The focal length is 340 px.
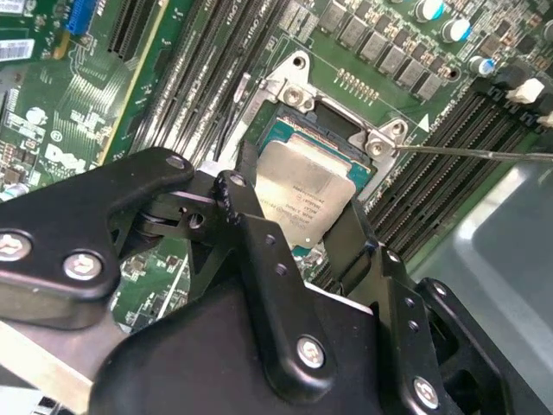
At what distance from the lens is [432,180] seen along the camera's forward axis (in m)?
0.173

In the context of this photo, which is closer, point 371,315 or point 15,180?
point 371,315

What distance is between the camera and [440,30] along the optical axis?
0.145 meters

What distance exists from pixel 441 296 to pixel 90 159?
167 mm

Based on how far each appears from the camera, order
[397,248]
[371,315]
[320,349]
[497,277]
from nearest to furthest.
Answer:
[320,349] → [371,315] → [497,277] → [397,248]

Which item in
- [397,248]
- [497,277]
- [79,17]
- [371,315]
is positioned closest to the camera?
[371,315]

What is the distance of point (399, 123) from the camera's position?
0.162 m

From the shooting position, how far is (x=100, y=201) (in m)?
0.075

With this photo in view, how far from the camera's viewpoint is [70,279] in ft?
0.184

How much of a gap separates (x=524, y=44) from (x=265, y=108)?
0.117m

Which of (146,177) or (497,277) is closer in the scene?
(146,177)

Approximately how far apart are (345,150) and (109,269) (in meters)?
0.119

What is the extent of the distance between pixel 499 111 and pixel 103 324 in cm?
18.0

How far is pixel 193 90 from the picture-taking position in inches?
6.07

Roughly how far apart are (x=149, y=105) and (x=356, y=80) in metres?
0.094

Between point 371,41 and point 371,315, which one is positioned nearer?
point 371,315

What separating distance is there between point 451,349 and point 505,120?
11.5cm

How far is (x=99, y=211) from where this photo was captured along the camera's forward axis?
0.072 meters

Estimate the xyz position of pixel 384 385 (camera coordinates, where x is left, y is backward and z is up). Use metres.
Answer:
(-0.022, -0.069, -0.037)

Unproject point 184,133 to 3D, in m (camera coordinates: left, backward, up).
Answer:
(0.043, -0.163, 0.034)

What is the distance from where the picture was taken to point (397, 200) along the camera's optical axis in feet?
0.584

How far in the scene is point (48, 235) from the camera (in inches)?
2.40

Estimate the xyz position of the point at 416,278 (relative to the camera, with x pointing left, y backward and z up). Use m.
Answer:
(-0.082, -0.198, -0.043)
